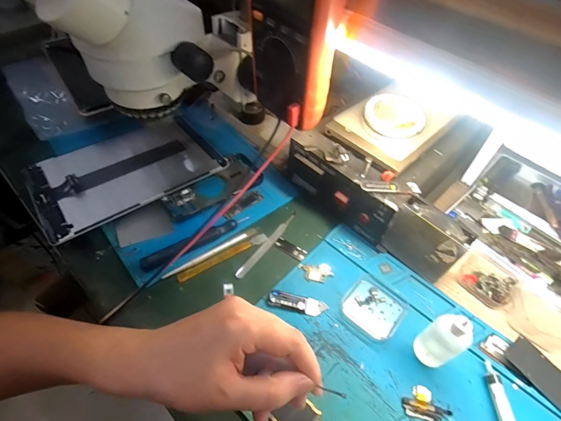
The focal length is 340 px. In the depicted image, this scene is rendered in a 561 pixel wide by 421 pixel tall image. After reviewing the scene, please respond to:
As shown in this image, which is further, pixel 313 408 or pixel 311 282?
pixel 311 282

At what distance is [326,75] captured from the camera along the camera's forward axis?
328mm

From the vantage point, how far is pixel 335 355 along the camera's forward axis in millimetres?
351

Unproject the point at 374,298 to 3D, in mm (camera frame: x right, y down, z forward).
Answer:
(109, 103, 390)

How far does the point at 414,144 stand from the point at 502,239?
0.185m

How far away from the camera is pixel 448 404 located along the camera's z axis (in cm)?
32.7

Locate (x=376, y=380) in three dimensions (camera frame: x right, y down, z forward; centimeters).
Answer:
(9.7, 17.2, 33.8)

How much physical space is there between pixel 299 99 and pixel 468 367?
12.86 inches

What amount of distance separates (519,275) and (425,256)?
0.423 feet

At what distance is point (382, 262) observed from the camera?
1.379ft

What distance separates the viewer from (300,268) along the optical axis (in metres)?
0.413

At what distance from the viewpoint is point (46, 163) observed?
491mm

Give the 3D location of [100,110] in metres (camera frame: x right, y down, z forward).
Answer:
(-0.274, -0.152, 0.511)

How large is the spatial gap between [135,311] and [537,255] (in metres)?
0.505

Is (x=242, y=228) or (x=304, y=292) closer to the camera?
(x=304, y=292)

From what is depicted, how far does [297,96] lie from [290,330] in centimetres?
22.1

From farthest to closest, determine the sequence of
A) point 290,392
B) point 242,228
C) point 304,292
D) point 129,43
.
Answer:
point 242,228 > point 304,292 > point 129,43 > point 290,392

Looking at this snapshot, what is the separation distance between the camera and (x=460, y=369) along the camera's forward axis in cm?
34.8

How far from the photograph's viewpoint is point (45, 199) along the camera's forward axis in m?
0.442

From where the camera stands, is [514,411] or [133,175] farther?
[133,175]

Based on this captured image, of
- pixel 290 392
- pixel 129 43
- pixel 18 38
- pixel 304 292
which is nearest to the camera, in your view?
pixel 290 392

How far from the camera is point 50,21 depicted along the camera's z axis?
0.267m

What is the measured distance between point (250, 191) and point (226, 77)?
0.506ft
